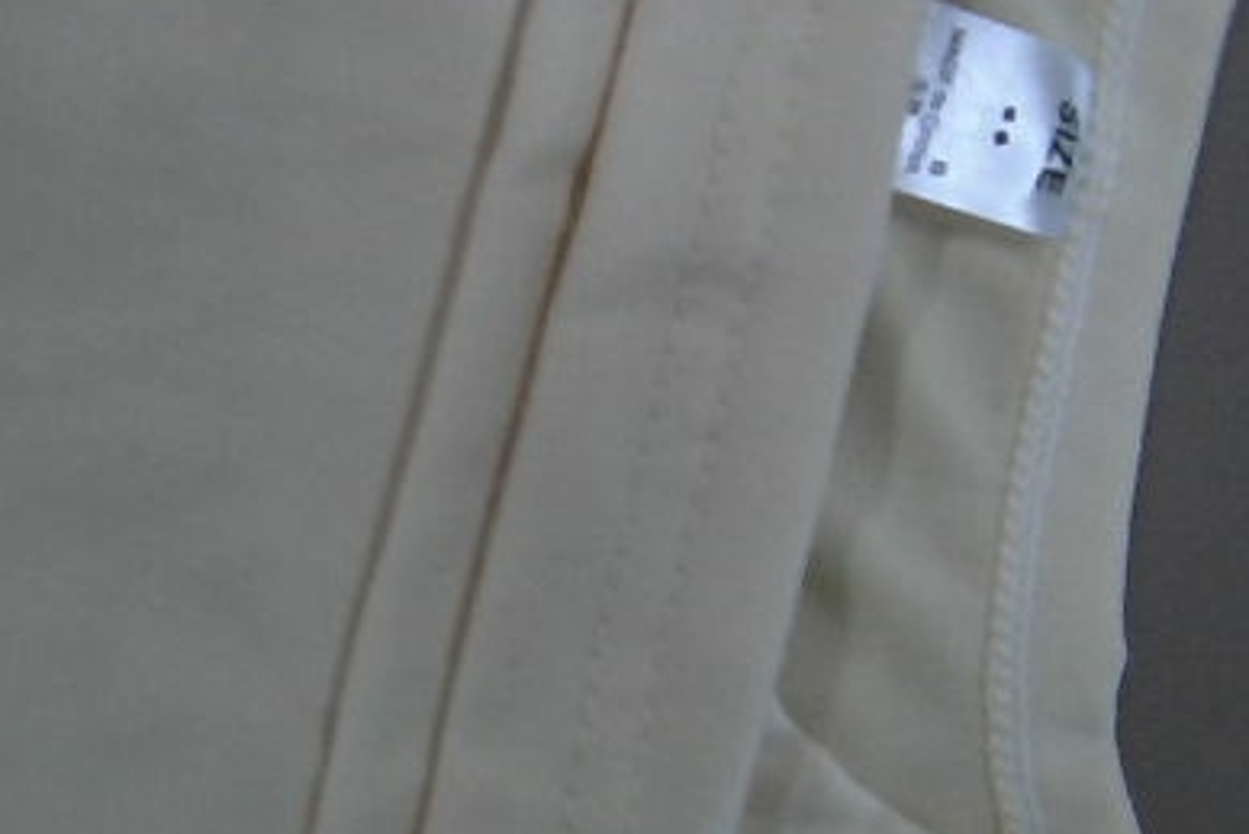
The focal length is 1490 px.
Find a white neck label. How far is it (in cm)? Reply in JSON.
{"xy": [999, 101], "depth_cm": 16.5}
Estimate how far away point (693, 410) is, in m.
0.16
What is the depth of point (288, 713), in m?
0.15
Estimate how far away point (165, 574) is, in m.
0.15
